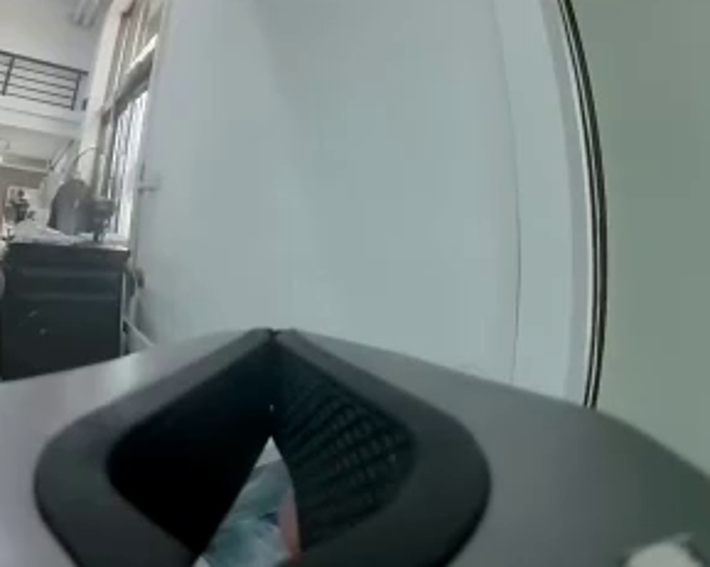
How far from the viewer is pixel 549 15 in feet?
1.937

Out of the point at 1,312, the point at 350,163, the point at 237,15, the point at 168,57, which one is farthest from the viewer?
the point at 168,57

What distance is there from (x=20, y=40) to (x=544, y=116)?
24.392 ft

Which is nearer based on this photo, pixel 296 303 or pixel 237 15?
pixel 296 303

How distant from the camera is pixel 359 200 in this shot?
93.0cm

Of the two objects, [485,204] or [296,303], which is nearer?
[485,204]

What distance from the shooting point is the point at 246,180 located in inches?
49.63

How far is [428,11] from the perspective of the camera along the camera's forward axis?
74.0cm

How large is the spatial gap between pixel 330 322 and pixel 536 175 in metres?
0.613

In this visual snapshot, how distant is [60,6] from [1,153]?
3024 mm

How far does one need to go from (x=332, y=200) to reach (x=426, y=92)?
1.229ft

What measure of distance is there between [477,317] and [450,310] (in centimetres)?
5.9

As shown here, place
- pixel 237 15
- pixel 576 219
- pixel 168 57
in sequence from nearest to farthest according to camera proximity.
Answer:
pixel 576 219
pixel 237 15
pixel 168 57

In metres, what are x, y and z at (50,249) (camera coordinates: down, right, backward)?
(-0.051, -1.145, -1.151)

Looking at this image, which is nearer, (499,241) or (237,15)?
(499,241)

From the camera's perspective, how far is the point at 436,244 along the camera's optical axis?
2.650 feet

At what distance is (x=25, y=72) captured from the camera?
4.016 metres

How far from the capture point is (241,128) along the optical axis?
127.8cm

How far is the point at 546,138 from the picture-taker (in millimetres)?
612

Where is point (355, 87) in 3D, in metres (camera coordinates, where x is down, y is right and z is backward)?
(-0.518, 0.016, -0.908)

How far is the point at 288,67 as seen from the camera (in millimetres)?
1083

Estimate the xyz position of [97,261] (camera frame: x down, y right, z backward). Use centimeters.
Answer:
(-2.7, -101.8, -129.7)

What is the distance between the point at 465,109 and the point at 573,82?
0.784 ft
